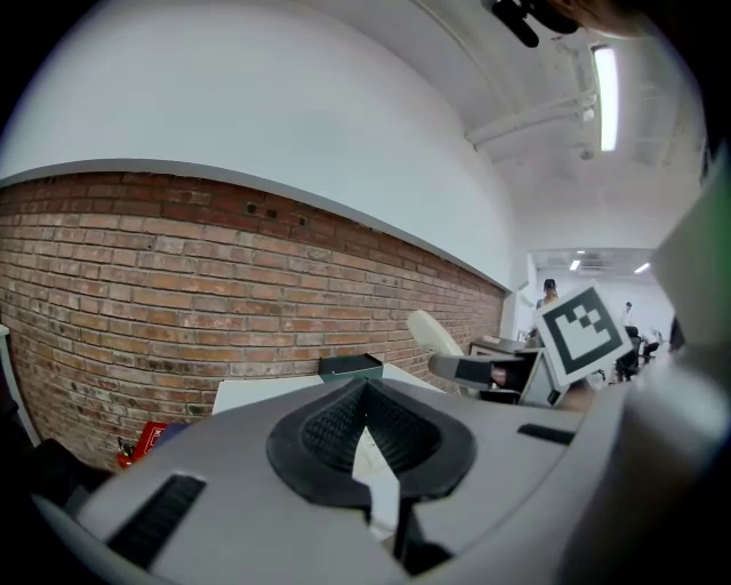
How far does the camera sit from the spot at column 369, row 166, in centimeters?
63.7 cm
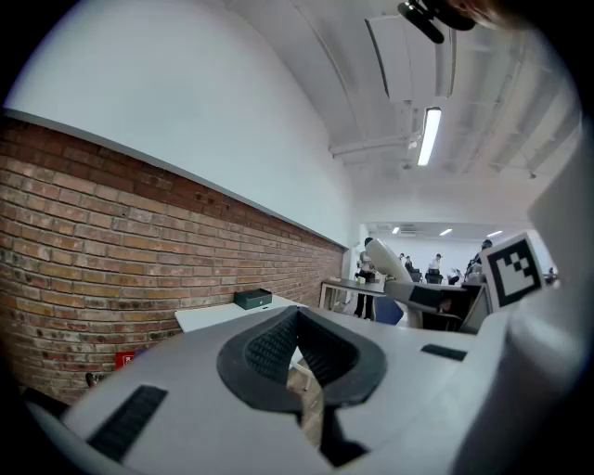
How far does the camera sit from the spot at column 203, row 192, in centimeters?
69.8 cm
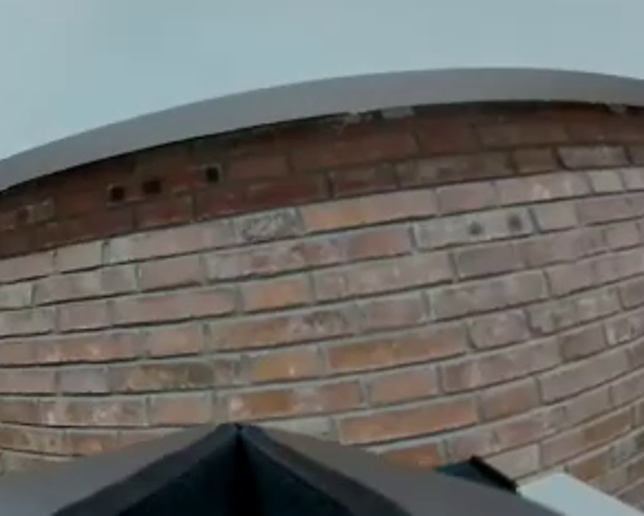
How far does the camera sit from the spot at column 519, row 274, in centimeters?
58.9 cm
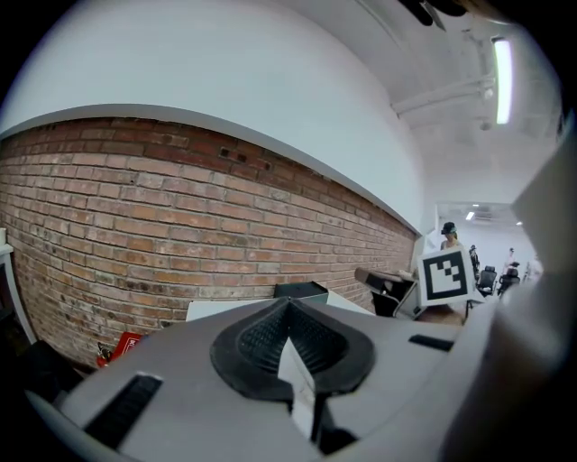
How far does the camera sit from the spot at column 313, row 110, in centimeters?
52.7 cm
